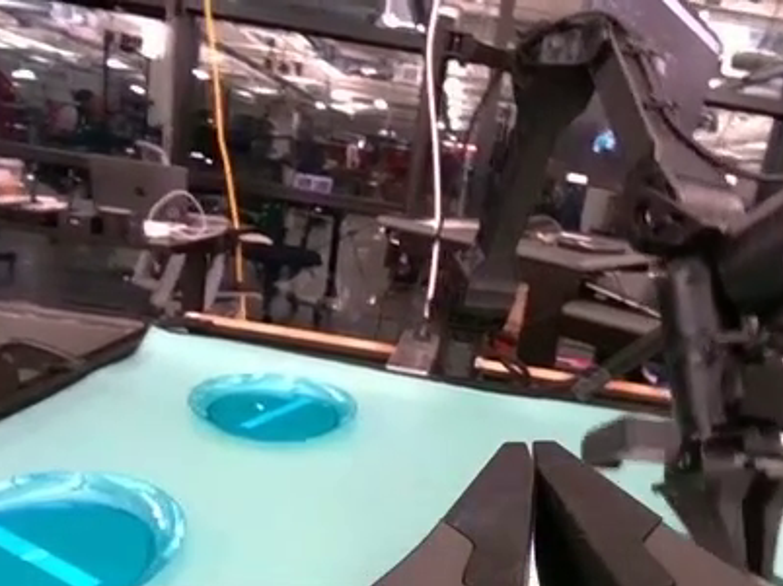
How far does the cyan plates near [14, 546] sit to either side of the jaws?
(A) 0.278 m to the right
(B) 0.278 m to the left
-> B
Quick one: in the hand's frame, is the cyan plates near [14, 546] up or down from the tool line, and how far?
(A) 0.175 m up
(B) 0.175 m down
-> B
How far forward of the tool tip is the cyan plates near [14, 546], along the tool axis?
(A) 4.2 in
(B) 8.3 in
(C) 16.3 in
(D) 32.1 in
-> B
